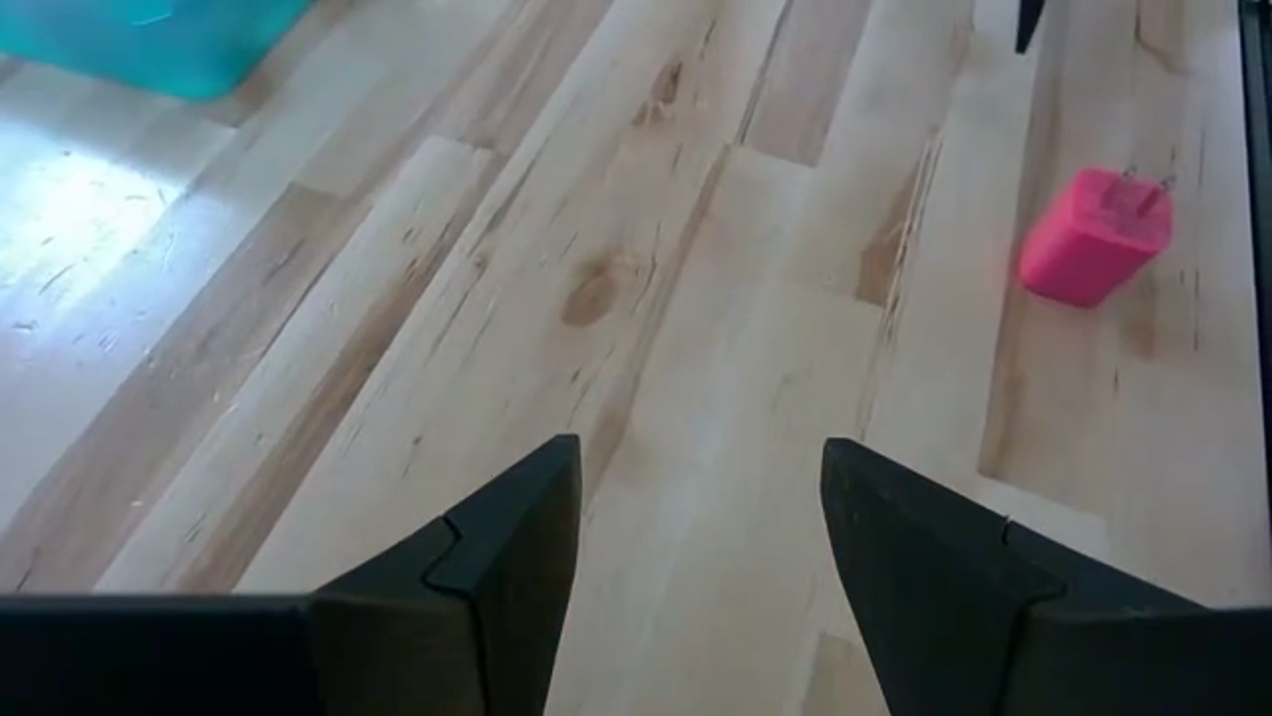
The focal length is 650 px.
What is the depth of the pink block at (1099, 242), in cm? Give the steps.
True size ≈ 3.7 cm
Edges: (1053, 202), (1133, 271)
Size in the image = √((1133 − 1053)² + (271 − 202)²) = 106 px
Depth = focal length × true size ÷ size in the image = 650 × 3.7 ÷ 106 = 22.7 cm
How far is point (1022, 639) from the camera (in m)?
0.058
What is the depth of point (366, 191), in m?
0.288
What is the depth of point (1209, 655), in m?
0.041
